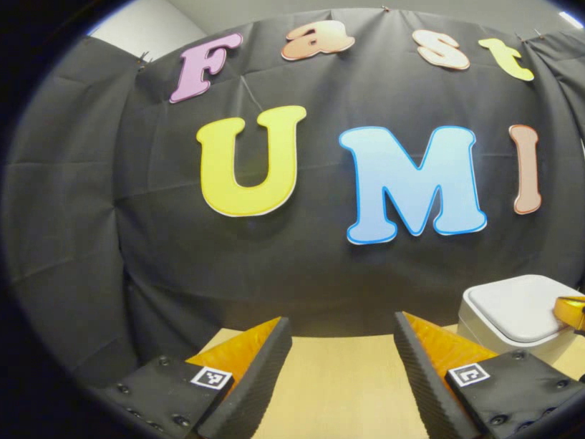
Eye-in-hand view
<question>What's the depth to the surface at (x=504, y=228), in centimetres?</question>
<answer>The surface at (x=504, y=228) sits about 26.0 cm away.</answer>
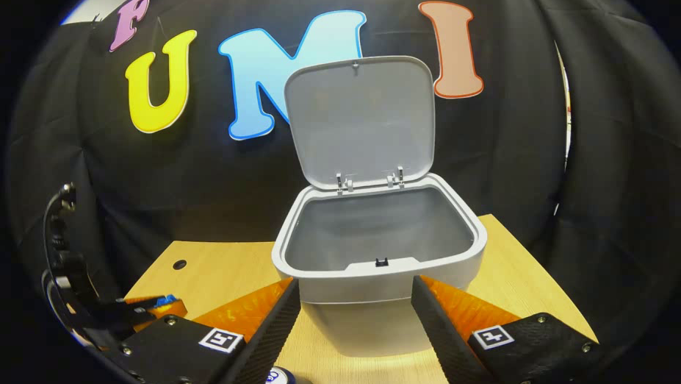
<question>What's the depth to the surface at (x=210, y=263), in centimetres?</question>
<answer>The surface at (x=210, y=263) sits about 52.8 cm away.</answer>
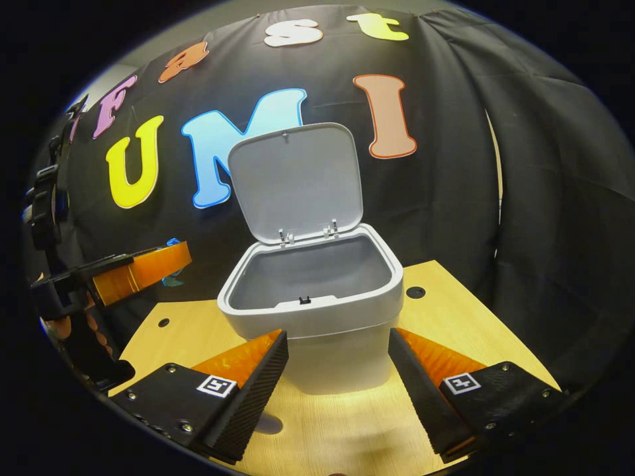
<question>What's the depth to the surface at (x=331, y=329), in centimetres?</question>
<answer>The surface at (x=331, y=329) sits about 17.7 cm away.</answer>
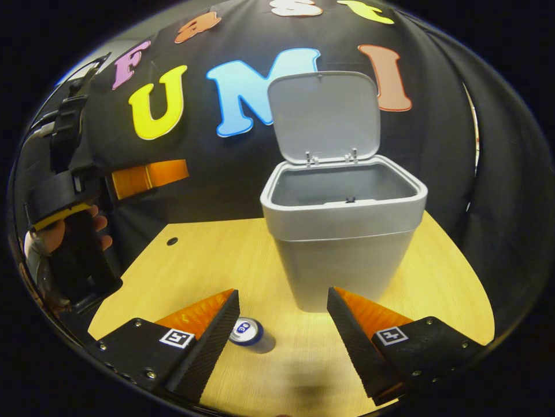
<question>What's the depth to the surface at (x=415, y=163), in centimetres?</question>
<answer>The surface at (x=415, y=163) sits about 45.7 cm away.</answer>
